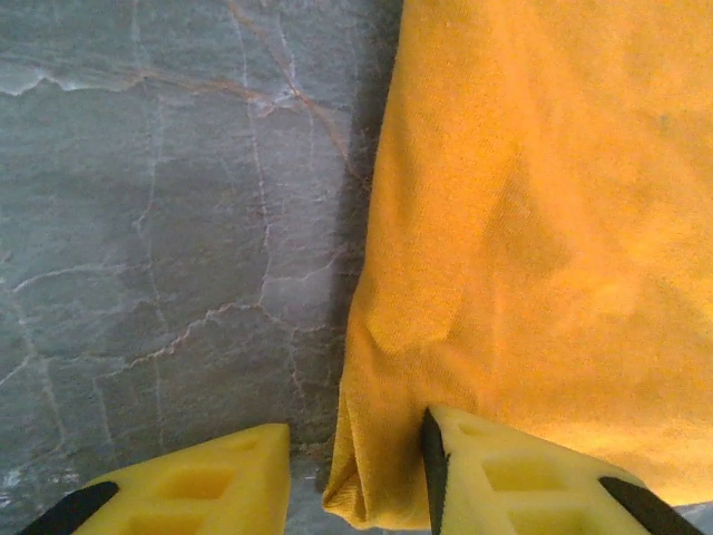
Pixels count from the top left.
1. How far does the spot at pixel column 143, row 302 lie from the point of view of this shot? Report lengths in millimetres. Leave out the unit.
82
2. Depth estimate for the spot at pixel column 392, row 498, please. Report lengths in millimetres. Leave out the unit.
95
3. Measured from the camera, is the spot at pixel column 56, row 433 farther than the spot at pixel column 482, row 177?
No
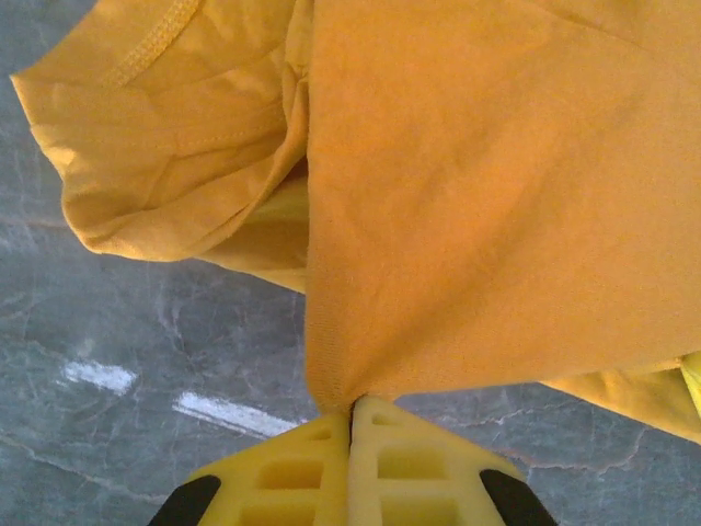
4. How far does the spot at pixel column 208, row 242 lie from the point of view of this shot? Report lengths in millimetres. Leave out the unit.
144
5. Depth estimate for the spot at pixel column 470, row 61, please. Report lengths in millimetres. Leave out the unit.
159
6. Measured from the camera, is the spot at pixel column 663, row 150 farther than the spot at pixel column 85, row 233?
Yes
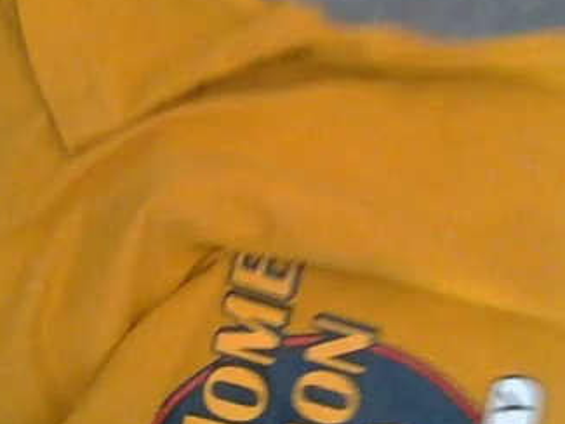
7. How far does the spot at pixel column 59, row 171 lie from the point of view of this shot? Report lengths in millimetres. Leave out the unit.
240
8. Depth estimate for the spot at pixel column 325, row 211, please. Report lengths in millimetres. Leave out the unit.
259
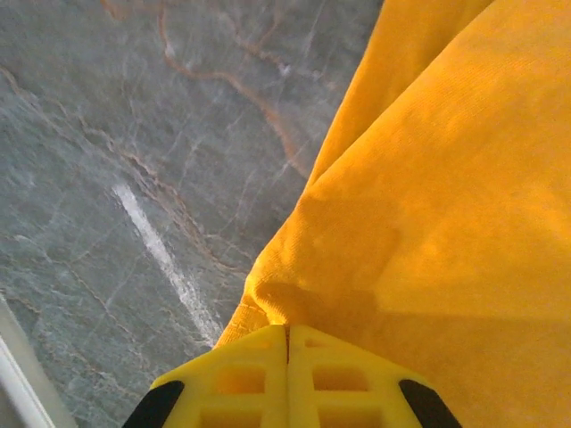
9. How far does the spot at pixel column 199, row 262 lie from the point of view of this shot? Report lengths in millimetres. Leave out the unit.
115
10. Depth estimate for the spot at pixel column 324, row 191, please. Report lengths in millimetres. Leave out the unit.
104
